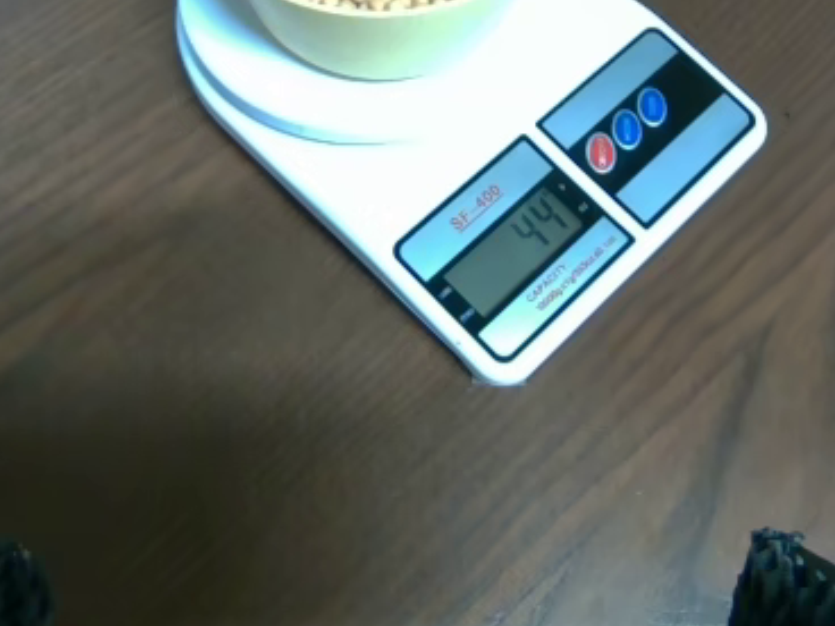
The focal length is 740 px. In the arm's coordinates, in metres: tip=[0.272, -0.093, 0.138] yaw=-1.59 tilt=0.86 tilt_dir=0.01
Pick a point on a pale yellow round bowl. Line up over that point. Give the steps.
Pale yellow round bowl: at (361, 44)
Going straight down, the gripper lands at: (405, 616)
Offset right in the picture ≈ -0.013 m
Offset up in the picture ≈ 0.160 m
Picture right, in the arm's axes = (cos(yaw), sin(yaw)) = (cos(-1.59), sin(-1.59)) = (-0.019, -1.000)
Picture up, in the arm's axes = (-sin(yaw), cos(yaw)) = (1.000, -0.019)
Move = offset right · picture right + offset up · picture up = -0.013 · (-0.019, -1.000) + 0.160 · (1.000, -0.019) = (0.160, 0.010) m
Target = tip + move = (0.272, -0.093) + (0.160, 0.010) = (0.432, -0.083) m
Length of the move = √(0.160² + 0.010²) = 0.160 m
Lined up to begin with (within 0.02 m)? 0.160 ≥ 0.02, so no
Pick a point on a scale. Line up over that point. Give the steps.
Scale: at (504, 175)
Going straight down, the gripper lands at: (405, 616)
Offset right in the picture ≈ 0.034 m
Offset up in the picture ≈ 0.144 m
Picture right, in the arm's axes = (cos(yaw), sin(yaw)) = (cos(-1.59), sin(-1.59)) = (-0.019, -1.000)
Picture up, in the arm's axes = (-sin(yaw), cos(yaw)) = (1.000, -0.019)
Move = offset right · picture right + offset up · picture up = 0.034 · (-0.019, -1.000) + 0.144 · (1.000, -0.019) = (0.143, -0.037) m
Target = tip + move = (0.272, -0.093) + (0.143, -0.037) = (0.415, -0.130) m
Length of the move = √(0.143² + (-0.037)²) = 0.148 m
Lined up to begin with (within 0.02 m)? 0.148 ≥ 0.02, so no
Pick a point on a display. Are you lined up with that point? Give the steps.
Display: at (498, 266)
Going straight down, the gripper lands at: (405, 616)
Offset right in the picture ≈ 0.031 m
Offset up in the picture ≈ 0.110 m
Picture right, in the arm's axes = (cos(yaw), sin(yaw)) = (cos(-1.59), sin(-1.59)) = (-0.019, -1.000)
Picture up, in the arm's axes = (-sin(yaw), cos(yaw)) = (1.000, -0.019)
Move = offset right · picture right + offset up · picture up = 0.031 · (-0.019, -1.000) + 0.110 · (1.000, -0.019) = (0.109, -0.033) m
Target = tip + move = (0.272, -0.093) + (0.109, -0.033) = (0.381, -0.126) m
Length of the move = √(0.109² + (-0.033)²) = 0.114 m
Lined up (within 0.02 m)? 0.114 ≥ 0.02, so no
